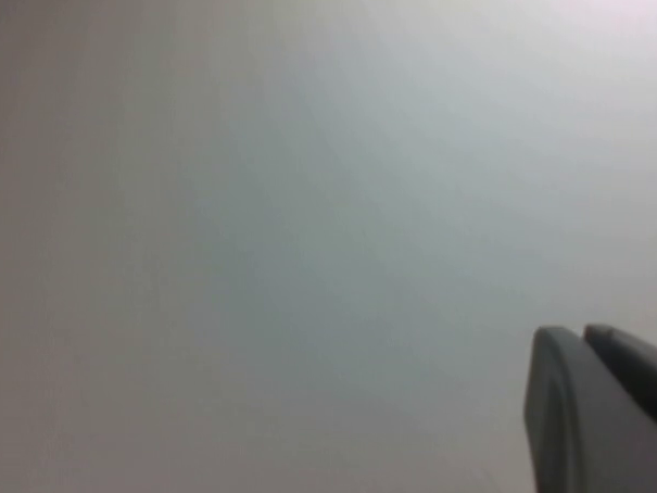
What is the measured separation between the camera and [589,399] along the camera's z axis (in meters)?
0.086

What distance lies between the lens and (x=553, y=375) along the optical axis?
0.338 ft

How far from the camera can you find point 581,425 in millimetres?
80

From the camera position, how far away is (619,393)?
88mm

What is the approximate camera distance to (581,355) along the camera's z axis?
0.330 feet

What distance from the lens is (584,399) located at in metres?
0.087
